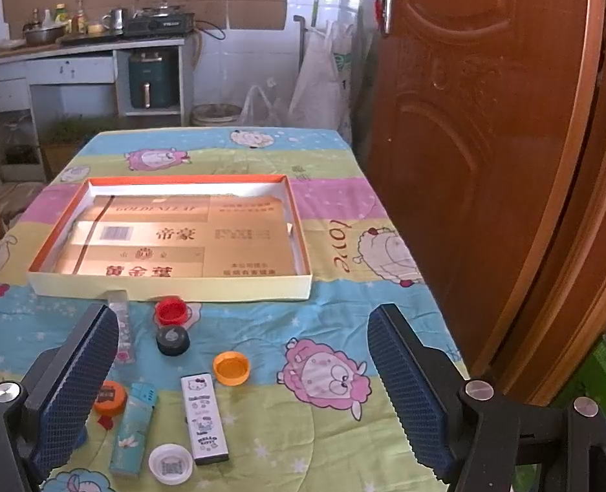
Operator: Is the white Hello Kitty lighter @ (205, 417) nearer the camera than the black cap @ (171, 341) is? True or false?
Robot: True
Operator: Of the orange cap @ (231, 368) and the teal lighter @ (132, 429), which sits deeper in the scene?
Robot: Farther: the orange cap
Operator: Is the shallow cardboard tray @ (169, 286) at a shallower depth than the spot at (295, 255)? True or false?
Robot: True
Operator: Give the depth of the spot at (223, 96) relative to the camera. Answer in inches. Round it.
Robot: 86 inches from the camera.
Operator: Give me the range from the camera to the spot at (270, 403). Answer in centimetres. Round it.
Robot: The spot at (270, 403) sits about 31 centimetres away.
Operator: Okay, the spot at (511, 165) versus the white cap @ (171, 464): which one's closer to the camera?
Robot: Looks like the white cap @ (171, 464).
